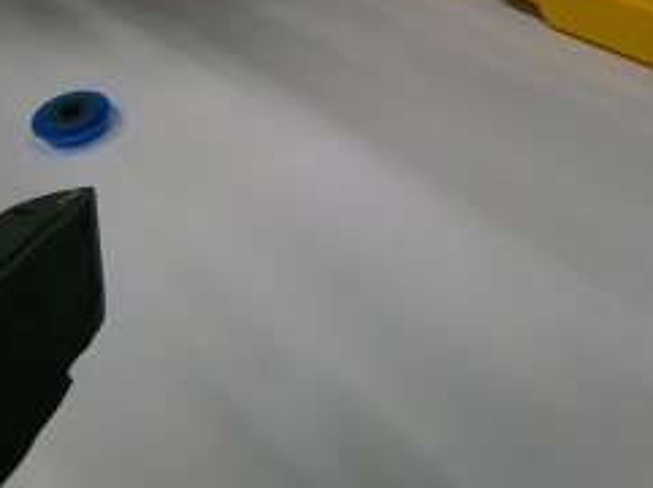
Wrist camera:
**Once the photo is flipped left to right, which side of the frame holds the blue disc, left or right?
1. left 2. right**
2. right

**Which vertical edge of the picture, left or right, is nearest to the blue disc?
1. right 2. left**
2. left

**Suppose the planner flips the frame vertically. Which side, left or right, holds the yellow case near x=621, y=14?
1. left 2. right**
2. right

**Is the left half of the image free of the part of the yellow case near x=621, y=14?
1. no 2. yes**
2. yes

